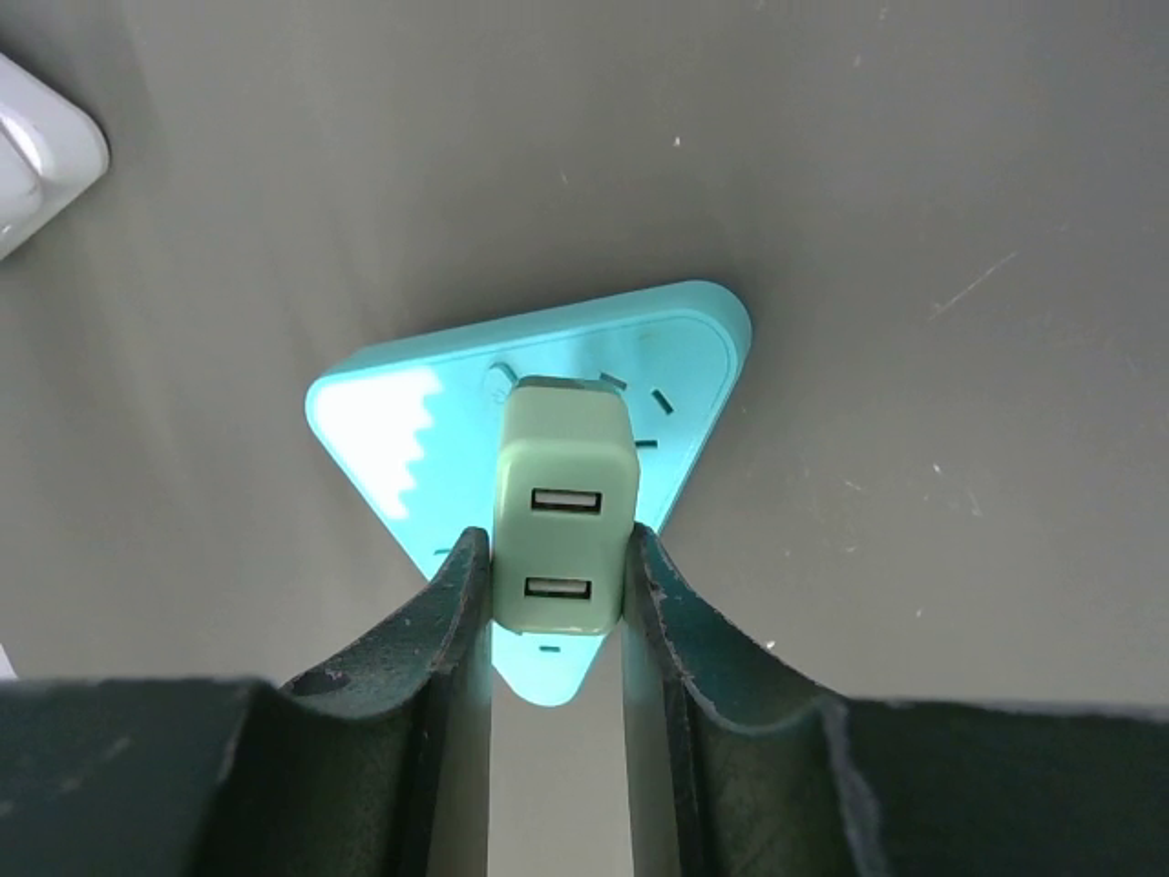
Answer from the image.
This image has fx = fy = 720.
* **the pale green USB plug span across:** 1in
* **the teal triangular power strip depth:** 9in
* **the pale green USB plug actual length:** 2in
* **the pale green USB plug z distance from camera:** 5in
